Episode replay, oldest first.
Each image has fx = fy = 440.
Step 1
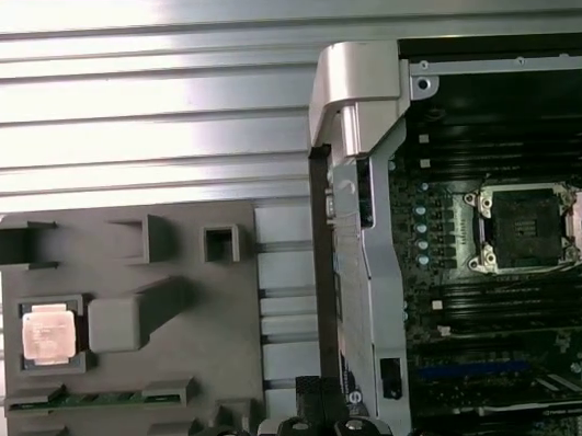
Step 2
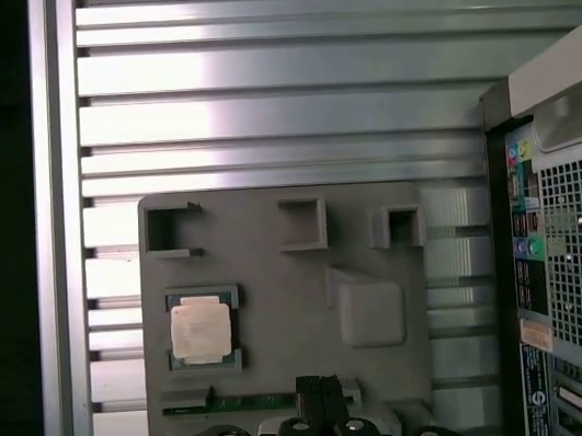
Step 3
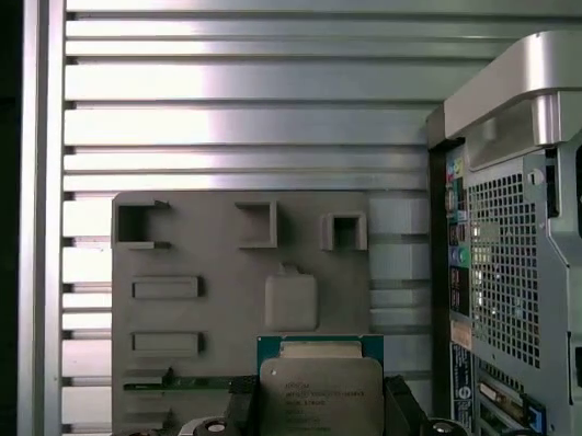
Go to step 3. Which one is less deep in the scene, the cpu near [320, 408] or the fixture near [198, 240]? cpu
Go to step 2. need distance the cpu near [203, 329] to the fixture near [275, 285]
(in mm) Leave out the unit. 62
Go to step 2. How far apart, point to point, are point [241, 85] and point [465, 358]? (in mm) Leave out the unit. 279
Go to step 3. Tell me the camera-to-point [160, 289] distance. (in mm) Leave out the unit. 359
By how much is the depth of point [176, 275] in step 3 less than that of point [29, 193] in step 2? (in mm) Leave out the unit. 802
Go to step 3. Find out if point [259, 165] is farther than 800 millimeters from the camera Nope
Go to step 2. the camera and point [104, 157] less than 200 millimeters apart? Nope
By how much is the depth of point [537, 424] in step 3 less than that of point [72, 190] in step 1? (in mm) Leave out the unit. 150
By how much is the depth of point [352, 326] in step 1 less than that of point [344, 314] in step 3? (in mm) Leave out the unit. 92
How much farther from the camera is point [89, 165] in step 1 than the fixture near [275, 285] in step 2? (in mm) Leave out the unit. 50
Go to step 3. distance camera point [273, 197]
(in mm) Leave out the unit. 378
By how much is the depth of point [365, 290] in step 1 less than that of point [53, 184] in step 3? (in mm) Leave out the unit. 156
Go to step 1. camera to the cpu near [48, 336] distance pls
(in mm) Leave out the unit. 355
